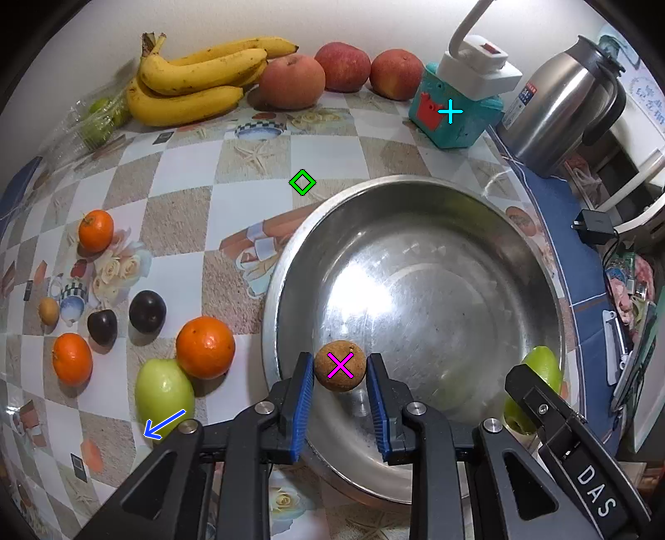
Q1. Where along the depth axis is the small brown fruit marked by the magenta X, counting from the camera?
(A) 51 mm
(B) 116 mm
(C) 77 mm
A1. (B) 116 mm

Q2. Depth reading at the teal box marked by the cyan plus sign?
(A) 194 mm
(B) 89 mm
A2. (A) 194 mm

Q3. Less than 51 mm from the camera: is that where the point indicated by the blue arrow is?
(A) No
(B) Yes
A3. (A) No

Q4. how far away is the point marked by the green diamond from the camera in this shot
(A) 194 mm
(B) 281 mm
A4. (A) 194 mm

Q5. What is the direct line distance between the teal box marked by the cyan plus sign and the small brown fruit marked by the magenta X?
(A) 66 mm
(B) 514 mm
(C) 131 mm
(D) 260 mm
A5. (D) 260 mm

